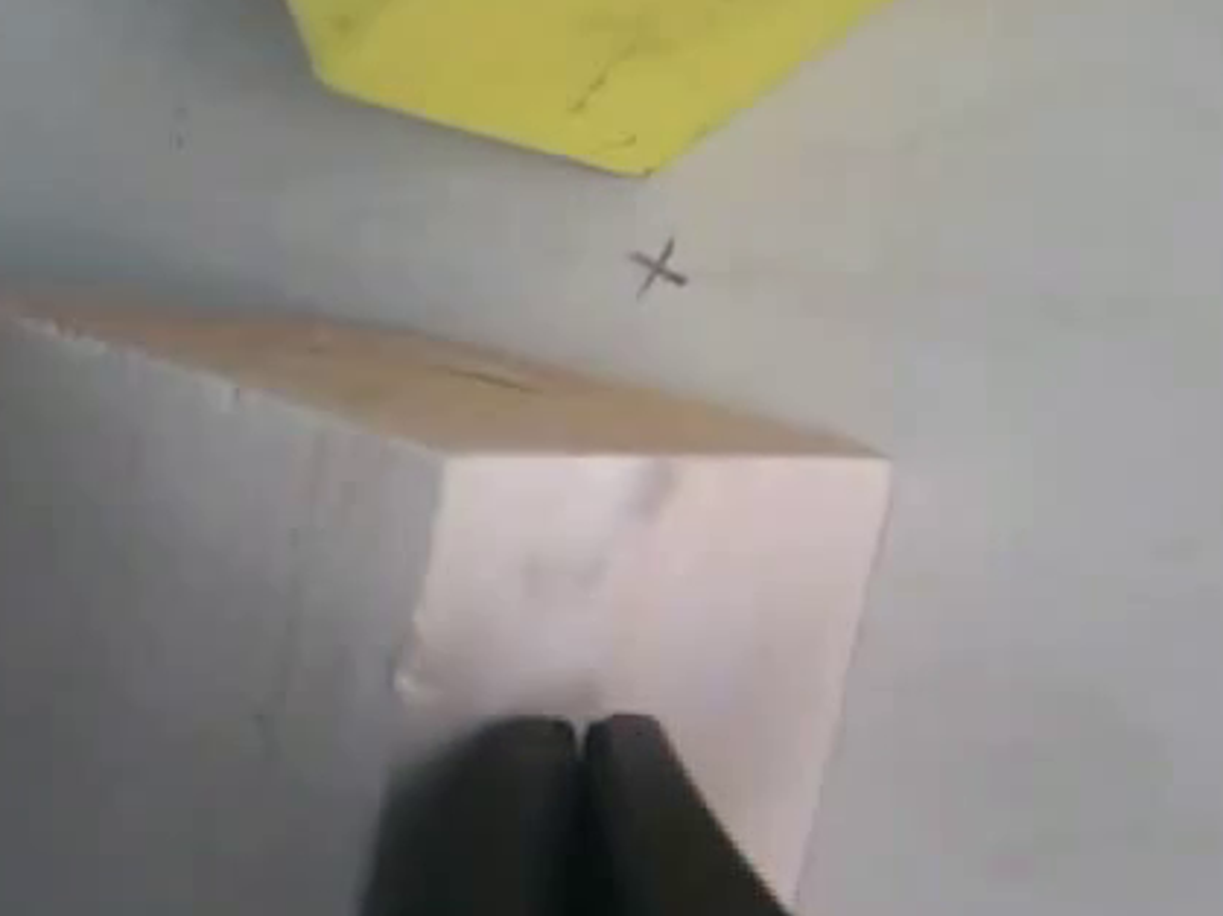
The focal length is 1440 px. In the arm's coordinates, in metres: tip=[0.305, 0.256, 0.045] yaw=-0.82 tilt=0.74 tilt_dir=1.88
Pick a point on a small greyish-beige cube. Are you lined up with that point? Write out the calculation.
Small greyish-beige cube: pixel (220, 570)
Spot straight below the gripper: (912, 690)
Gap right in the picture ≈ -0.029 m
Gap up in the picture ≈ 0.020 m
Picture right, in the arm's axes = (cos(yaw), sin(yaw)) = (cos(-0.82), sin(-0.82)) = (0.682, -0.731)
Picture up, in the arm's axes = (-sin(yaw), cos(yaw)) = (0.731, 0.682)
Move = gap right · picture right + gap up · picture up = -0.029 · (0.682, -0.731) + 0.020 · (0.731, 0.682) = (-0.005, 0.035) m
New position = tip + move = (0.305, 0.256) + (-0.005, 0.035) = (0.300, 0.291) m
Length of the move = √((-0.005)² + 0.035²) = 0.035 m
Lined up (within 0.02 m)? 0.035 ≥ 0.02, so no
